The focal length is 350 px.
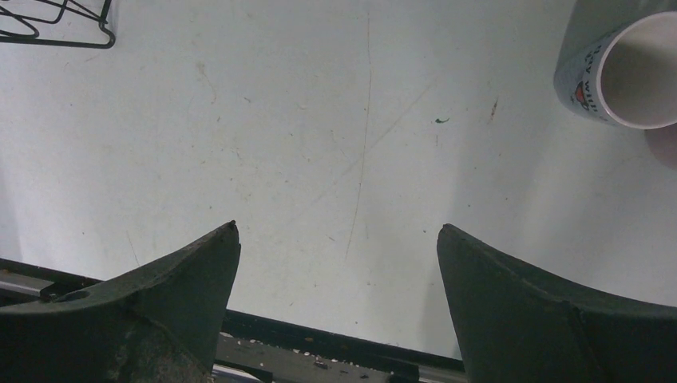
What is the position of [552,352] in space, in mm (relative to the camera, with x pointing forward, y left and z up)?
(69, -43, -33)

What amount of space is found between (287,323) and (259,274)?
0.071m

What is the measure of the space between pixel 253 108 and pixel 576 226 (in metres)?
0.333

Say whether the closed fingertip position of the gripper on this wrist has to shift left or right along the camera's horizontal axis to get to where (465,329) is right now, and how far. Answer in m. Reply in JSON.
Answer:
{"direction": "right", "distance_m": 0.043}

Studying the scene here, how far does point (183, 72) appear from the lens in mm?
342

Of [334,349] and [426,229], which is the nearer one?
[426,229]

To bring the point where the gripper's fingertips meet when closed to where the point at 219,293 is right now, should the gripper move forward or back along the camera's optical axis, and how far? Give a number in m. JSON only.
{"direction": "back", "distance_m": 0.026}

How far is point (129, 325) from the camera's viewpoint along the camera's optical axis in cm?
7.1

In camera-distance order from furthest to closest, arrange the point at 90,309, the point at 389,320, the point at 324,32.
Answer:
the point at 389,320
the point at 324,32
the point at 90,309

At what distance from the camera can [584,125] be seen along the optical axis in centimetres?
30.3

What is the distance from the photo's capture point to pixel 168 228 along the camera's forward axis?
1.281ft

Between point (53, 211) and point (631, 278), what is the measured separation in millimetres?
634

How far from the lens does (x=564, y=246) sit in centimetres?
33.3

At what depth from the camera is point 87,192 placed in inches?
15.49

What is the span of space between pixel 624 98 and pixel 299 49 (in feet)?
0.897

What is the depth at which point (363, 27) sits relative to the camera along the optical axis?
1.013 feet

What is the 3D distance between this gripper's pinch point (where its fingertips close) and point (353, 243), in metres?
0.218

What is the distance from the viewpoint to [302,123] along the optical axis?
1.111 ft

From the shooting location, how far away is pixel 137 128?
0.365 m

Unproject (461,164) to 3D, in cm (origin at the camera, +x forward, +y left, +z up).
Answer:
(32.7, -11.4, 2.6)

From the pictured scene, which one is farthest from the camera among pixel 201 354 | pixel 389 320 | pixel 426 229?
pixel 389 320

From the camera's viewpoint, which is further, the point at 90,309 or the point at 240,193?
the point at 240,193

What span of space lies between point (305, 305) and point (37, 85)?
0.377 m

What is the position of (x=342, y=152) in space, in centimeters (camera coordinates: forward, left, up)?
(34.0, -0.1, 3.9)

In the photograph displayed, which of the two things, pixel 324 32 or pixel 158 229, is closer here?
pixel 324 32

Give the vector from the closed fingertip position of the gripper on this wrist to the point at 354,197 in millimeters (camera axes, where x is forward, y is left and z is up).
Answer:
(201, -15, 11)

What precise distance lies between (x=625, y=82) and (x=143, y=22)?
0.433m
